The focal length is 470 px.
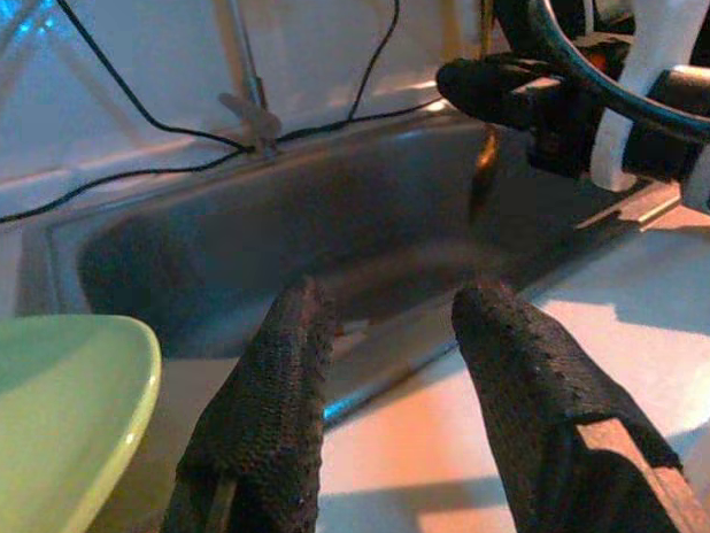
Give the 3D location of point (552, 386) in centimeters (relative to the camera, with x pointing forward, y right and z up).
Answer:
(6.5, 2.8, -1.7)

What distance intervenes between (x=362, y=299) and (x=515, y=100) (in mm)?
380

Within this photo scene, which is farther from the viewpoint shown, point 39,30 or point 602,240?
point 39,30

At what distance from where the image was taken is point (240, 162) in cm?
53.8

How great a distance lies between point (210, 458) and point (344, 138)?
0.55 meters

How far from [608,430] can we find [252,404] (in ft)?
0.15

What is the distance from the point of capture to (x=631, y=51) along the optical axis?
0.18 m

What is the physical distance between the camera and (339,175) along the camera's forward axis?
556 mm

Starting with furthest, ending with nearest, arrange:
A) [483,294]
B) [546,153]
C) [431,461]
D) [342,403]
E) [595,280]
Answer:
[546,153], [595,280], [342,403], [431,461], [483,294]

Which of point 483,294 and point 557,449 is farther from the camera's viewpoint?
point 483,294

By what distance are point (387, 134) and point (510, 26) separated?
19.3cm

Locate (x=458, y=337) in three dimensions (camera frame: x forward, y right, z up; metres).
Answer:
(0.103, 0.023, -0.016)

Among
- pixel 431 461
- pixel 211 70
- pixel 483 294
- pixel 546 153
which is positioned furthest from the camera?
pixel 211 70

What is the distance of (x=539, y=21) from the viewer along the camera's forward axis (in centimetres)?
14.5

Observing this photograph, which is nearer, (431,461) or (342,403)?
(431,461)

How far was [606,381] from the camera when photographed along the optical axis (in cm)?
6.5

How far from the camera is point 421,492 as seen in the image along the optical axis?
0.392 ft

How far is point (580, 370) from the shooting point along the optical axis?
67 millimetres

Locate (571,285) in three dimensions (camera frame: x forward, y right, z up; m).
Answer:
(0.191, 0.089, -0.008)

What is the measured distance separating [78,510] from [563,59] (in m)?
0.18

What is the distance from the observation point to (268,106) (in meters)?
0.55

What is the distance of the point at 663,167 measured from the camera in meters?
0.19

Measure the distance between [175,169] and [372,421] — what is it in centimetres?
46.7
